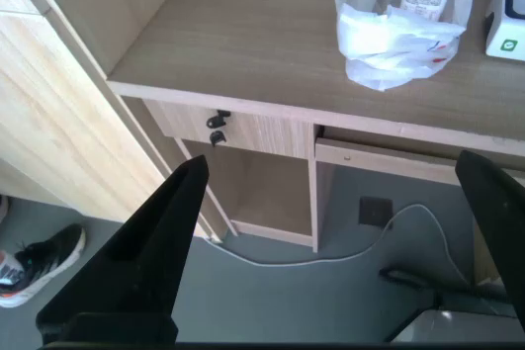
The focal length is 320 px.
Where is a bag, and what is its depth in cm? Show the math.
Position in the image: (397, 46)
Opposite edges: (338, 42), (458, 42)
Size in pixels = 458 - 338 = 120 px
True size ≈ 16.6 cm
Depth = focal length × true size / size in pixels = 320 × 16.6 / 120 = 44.3 cm
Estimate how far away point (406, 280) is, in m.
0.970
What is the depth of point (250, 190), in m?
1.033
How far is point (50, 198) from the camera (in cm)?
100.3
